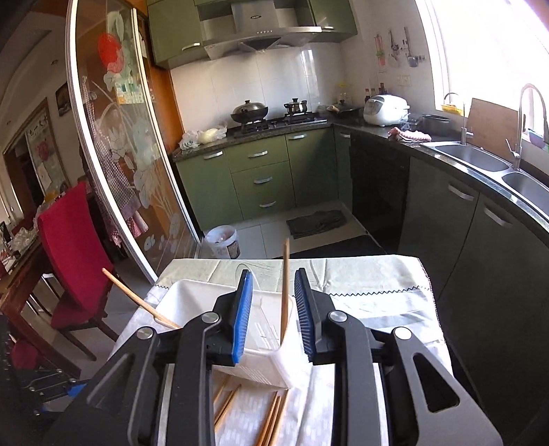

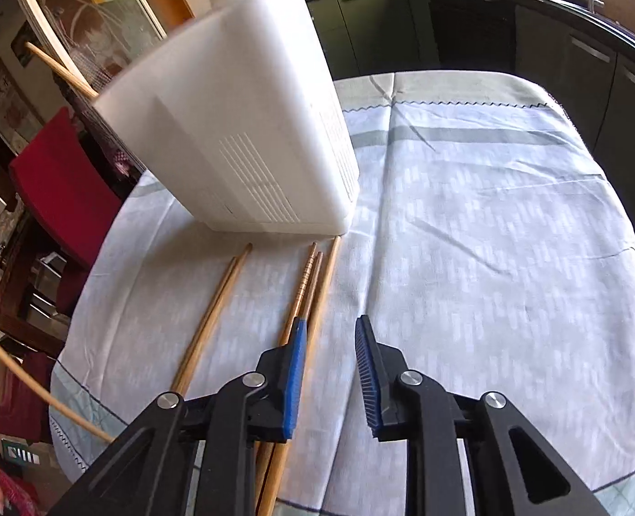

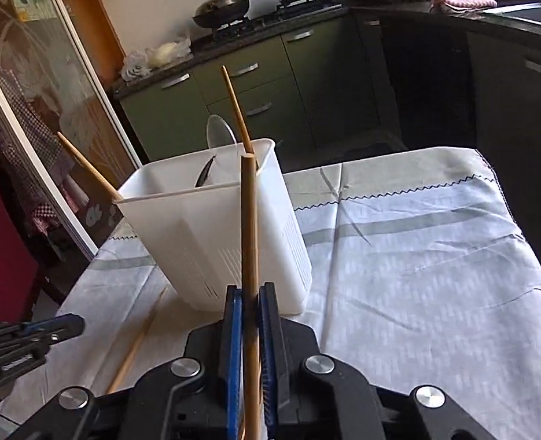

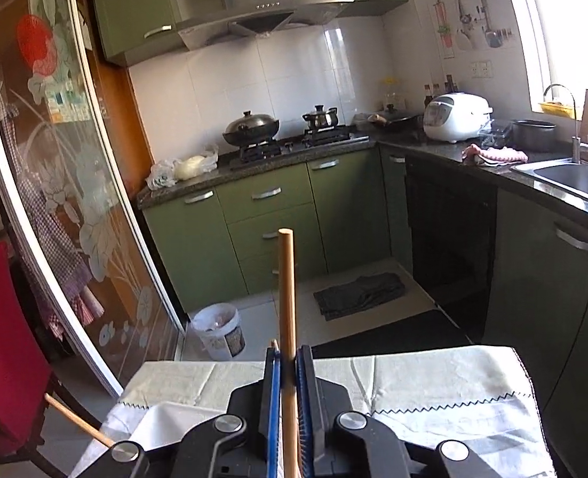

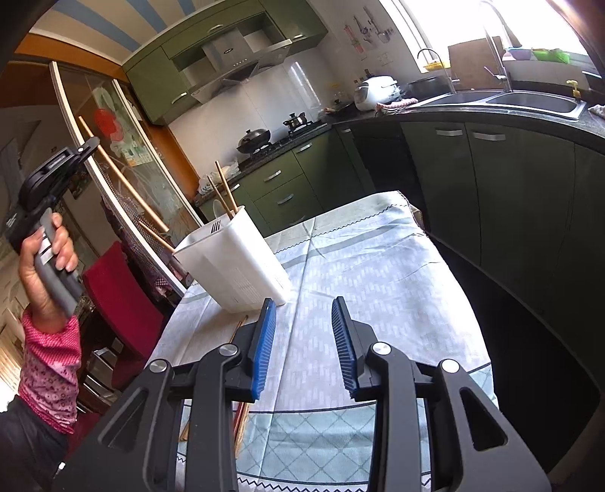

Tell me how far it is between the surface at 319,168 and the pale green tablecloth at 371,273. approx. 1.61 m
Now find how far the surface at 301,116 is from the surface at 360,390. approx. 2.11 m
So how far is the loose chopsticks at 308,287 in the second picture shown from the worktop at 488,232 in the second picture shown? approx. 0.12 m
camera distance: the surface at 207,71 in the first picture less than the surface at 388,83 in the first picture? no
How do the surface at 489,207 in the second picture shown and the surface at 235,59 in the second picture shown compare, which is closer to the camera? the surface at 235,59 in the second picture shown
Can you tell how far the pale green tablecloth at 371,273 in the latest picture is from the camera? approx. 0.32 m
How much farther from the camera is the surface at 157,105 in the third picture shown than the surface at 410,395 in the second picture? 1.57 m
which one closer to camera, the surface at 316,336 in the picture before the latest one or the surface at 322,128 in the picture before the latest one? the surface at 316,336 in the picture before the latest one
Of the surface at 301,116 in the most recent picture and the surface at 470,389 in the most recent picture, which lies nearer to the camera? the surface at 470,389 in the most recent picture
